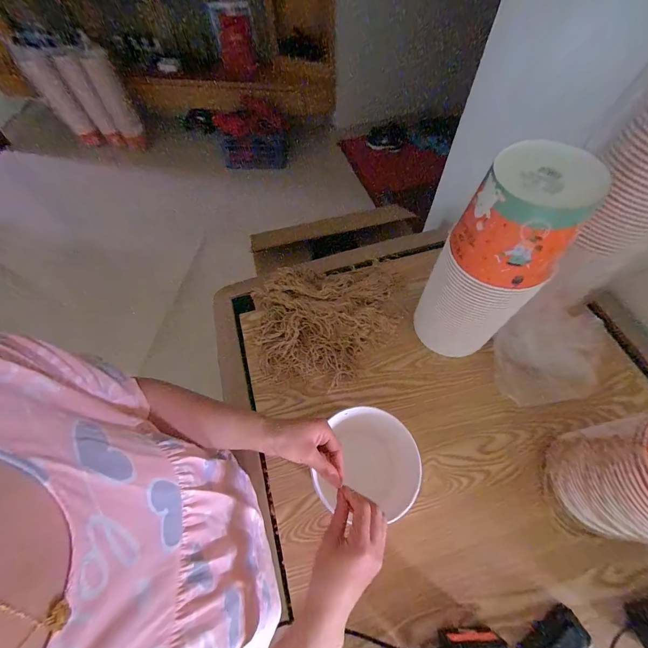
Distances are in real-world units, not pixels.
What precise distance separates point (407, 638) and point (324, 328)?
1.675 ft

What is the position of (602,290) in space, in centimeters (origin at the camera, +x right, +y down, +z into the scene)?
(52.4, -6.3, 57.1)

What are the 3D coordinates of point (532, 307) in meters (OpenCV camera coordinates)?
(0.405, -0.033, 0.589)

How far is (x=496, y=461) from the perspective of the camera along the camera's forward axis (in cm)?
55.7

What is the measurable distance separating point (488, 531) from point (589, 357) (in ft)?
1.270

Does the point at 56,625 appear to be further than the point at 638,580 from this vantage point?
No

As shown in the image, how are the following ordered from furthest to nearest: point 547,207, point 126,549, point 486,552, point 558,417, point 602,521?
point 558,417
point 486,552
point 602,521
point 547,207
point 126,549

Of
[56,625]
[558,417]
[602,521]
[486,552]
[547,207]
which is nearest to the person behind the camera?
[56,625]

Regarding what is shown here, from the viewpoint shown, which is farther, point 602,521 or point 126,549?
point 602,521

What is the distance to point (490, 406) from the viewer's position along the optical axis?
602mm

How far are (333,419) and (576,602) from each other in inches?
17.96

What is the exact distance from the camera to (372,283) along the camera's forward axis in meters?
0.721

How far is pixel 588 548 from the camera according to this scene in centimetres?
49.5

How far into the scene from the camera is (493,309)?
0.557 metres

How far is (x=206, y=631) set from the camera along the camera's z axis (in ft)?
0.831

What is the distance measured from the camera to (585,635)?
440mm

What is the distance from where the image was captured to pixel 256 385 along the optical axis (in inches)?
25.56

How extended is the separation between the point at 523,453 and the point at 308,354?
17.58 inches

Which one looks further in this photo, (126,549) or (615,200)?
(615,200)

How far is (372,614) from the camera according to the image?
0.466 meters

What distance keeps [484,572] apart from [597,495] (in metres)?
0.210

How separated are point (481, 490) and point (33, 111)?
783 mm

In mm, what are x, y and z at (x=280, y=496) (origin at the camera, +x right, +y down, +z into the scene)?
(-79, 313, 551)
